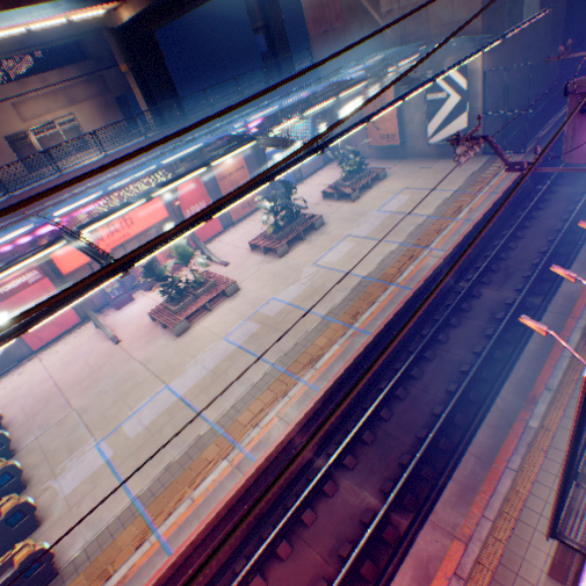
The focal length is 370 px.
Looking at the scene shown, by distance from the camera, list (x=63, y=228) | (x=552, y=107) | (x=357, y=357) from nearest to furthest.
(x=63, y=228)
(x=357, y=357)
(x=552, y=107)

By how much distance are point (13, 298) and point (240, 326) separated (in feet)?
37.8

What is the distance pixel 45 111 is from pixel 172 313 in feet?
96.6

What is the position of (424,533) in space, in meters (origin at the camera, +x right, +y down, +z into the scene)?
(2.96, 5.42, 8.28)

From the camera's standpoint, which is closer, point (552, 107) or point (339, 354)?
point (339, 354)

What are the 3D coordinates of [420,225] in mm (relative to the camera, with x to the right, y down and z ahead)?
(6615, -3463, 19208)

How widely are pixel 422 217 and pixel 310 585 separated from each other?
1679 centimetres

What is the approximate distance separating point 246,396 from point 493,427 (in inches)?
304

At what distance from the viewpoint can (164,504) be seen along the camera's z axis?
10.7 metres

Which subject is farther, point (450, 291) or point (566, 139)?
point (450, 291)

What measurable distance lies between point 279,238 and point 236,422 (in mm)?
11592

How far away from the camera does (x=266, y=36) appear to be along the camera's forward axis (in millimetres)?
35409

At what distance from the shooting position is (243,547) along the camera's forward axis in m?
10.5

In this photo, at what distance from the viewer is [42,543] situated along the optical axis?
951cm

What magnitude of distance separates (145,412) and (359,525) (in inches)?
334

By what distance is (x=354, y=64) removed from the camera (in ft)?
80.8

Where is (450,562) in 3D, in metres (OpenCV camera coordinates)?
(3.33, 5.68, 7.73)

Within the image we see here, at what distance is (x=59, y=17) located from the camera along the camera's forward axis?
21.3 meters

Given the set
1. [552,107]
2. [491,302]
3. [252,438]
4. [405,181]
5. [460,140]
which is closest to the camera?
[460,140]

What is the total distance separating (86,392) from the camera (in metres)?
15.8

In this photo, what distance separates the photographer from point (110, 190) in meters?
14.0

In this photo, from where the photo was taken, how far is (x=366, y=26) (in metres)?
24.2

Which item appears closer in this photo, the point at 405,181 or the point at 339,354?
the point at 339,354
